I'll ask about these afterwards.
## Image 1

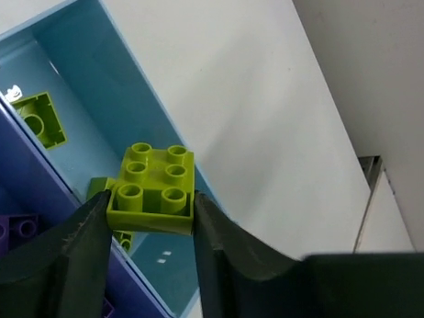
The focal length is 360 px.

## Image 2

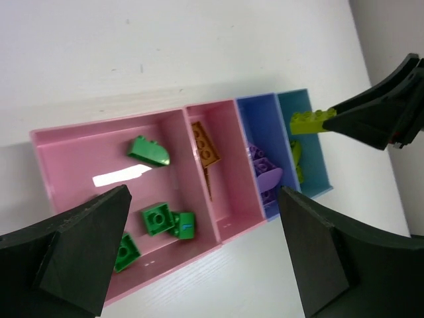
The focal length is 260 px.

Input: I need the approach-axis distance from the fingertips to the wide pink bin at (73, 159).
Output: approximately 106 mm
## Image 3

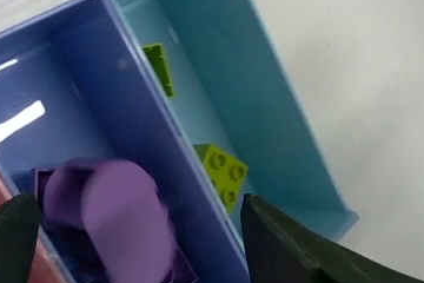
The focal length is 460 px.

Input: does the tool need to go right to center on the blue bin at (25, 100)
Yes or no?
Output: no
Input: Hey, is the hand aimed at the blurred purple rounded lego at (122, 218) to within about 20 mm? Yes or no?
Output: no
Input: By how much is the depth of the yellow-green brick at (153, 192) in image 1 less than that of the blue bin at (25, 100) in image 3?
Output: 97 mm
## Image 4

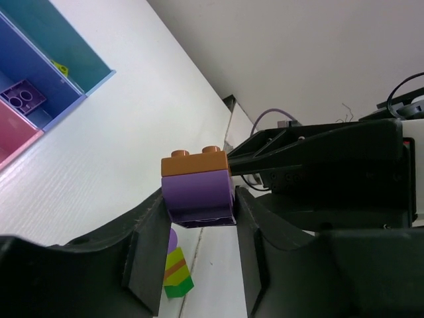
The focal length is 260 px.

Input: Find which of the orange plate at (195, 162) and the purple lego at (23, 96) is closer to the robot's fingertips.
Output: the orange plate
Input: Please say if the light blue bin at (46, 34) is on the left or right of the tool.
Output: left
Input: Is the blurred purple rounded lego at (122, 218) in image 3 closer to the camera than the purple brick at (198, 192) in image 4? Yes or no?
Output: no
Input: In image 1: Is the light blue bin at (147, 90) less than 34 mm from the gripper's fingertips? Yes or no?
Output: no
